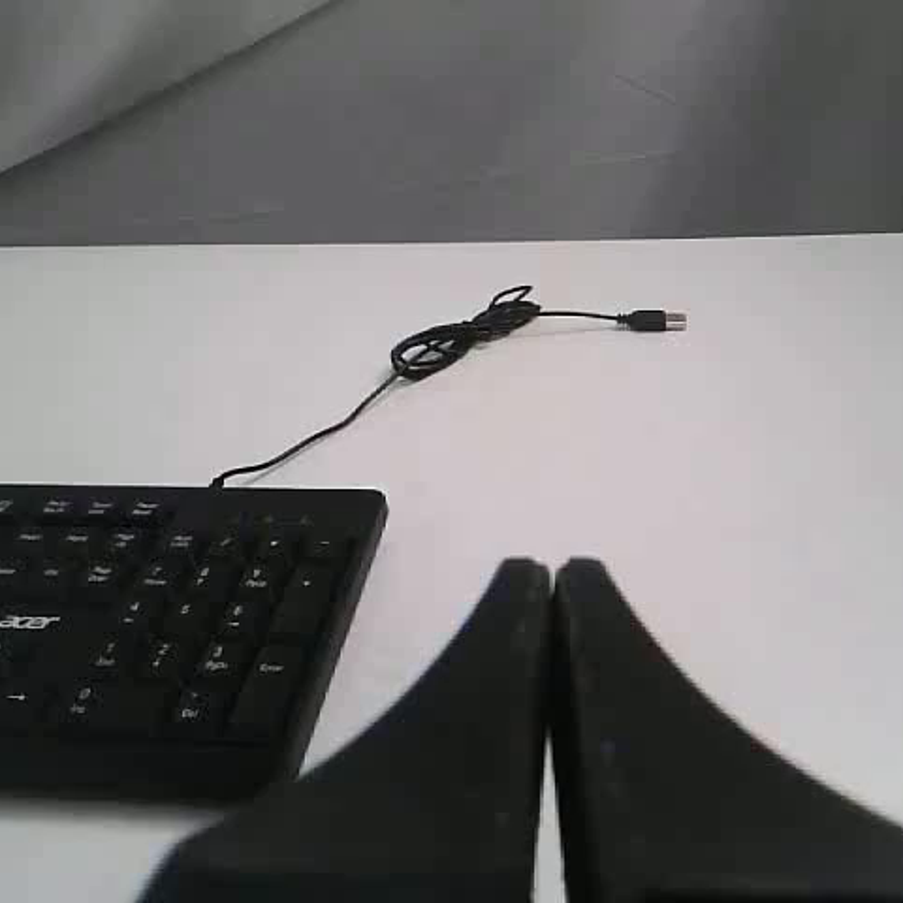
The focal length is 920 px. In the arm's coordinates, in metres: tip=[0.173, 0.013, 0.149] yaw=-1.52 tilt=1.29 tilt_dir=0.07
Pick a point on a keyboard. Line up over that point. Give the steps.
Keyboard: at (128, 610)
Going straight down, the gripper lands: below the picture
Offset right in the picture ≈ -0.153 m
Offset up in the picture ≈ 0.151 m
Picture right, in the arm's axes = (cos(yaw), sin(yaw)) = (cos(-1.52), sin(-1.52)) = (0.051, -0.999)
Picture up, in the arm's axes = (-sin(yaw), cos(yaw)) = (0.999, 0.051)
Move = offset right · picture right + offset up · picture up = -0.153 · (0.051, -0.999) + 0.151 · (0.999, 0.051) = (0.143, 0.161) m
Goal = tip + move = (0.173, 0.013) + (0.143, 0.161) = (0.316, 0.174) m
Length of the move = √(0.143² + 0.161²) = 0.215 m
Lined up before moving (within 0.02 m)? 0.215 ≥ 0.02, so no
